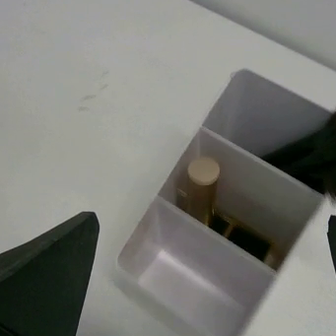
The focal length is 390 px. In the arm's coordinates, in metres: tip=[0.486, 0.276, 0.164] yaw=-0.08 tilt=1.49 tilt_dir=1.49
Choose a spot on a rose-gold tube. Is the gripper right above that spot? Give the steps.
Rose-gold tube: pixel (201, 183)
Going straight down, the gripper lands at: (197, 332)
Offset right in the picture ≈ -0.002 m
Offset up in the picture ≈ 0.072 m
Picture right, in the arm's axes = (cos(yaw), sin(yaw)) = (cos(-0.08), sin(-0.08)) = (0.997, -0.080)
Picture up, in the arm's axes = (-sin(yaw), cos(yaw)) = (0.080, 0.997)
Move = offset right × picture right + offset up × picture up = -0.002 × (0.997, -0.080) + 0.072 × (0.080, 0.997) = (0.004, 0.072) m
New position = tip + move = (0.486, 0.276) + (0.004, 0.072) = (0.490, 0.348) m
Length of the move = √(0.004² + 0.072²) = 0.072 m
Lined up (within 0.02 m)? 0.072 ≥ 0.02, so no
